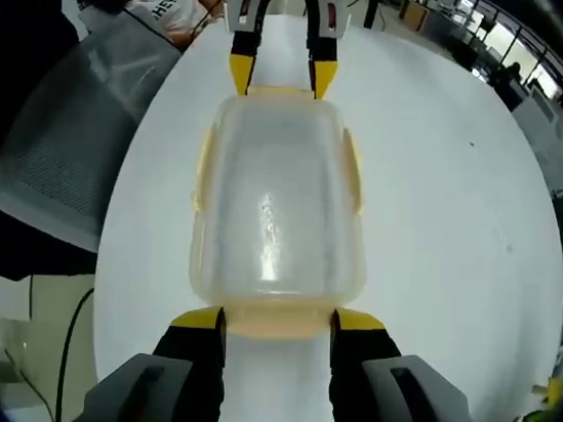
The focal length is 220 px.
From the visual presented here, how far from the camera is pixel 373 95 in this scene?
30.0cm

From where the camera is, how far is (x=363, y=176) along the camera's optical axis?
0.770ft

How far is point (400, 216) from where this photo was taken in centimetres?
21.8

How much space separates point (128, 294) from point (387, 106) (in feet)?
1.424

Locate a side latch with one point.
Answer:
(353,169)

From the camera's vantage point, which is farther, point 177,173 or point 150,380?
point 177,173

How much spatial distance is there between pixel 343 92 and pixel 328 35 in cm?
17.5

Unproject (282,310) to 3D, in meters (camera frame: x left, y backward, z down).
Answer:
(-0.001, -0.110, 0.054)

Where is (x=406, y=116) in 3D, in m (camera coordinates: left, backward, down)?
(-0.205, -0.288, -0.155)

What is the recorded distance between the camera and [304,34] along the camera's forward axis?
1.283ft

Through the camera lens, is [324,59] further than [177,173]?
No

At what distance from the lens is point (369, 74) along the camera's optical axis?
329 mm

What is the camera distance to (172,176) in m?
0.225

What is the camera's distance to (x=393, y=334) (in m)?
0.170

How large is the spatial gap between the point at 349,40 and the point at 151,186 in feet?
1.774

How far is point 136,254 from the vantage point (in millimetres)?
189

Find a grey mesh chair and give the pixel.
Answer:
(71, 150)

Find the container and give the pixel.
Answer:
(277, 211)

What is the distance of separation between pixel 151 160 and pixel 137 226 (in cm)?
8.9

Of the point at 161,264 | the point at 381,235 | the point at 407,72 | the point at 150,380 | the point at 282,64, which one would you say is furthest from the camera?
the point at 407,72

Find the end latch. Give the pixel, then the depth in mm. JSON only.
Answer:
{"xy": [278, 320], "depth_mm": 110}
